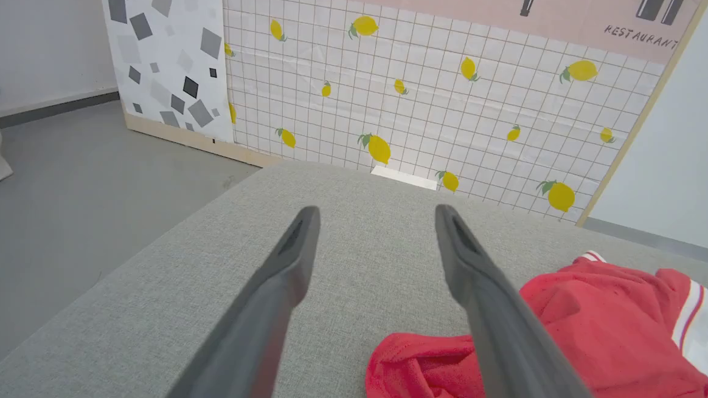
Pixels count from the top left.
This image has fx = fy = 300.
[request] Please tell me the depth of the red fabric at (584, 325) as seen from the camera. In inches, please.
[reply] 6.7 inches
[request] Which lies at a shorter distance from the camera: pixel (446, 76) or pixel (65, 25)?
[reply] pixel (446, 76)
[request] How far is pixel (65, 91) from where the picture was taken in inches?
[reply] 53.3 inches
[request] Compared with pixel (449, 365), is pixel (250, 127) closer to the camera? Return a boolean.
[reply] false
[request] Let me know the depth of pixel (180, 57). In inches, please.
[reply] 40.7 inches
